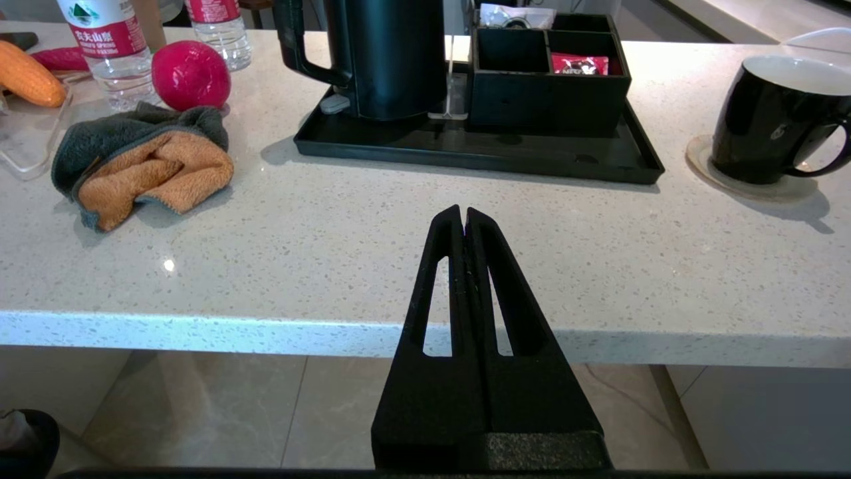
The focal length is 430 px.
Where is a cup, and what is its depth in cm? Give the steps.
Position in the image: (770, 126)
Edge pixels: (779, 54), (779, 179)
Apparent size = 179 - 54 = 125 px
True size ≈ 11.9 cm
Distance = focal length · true size / apparent size = 430 · 11.9 / 125 = 40.9 cm
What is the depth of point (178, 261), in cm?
32.8
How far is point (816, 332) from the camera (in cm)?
28.9
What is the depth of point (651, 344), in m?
0.295
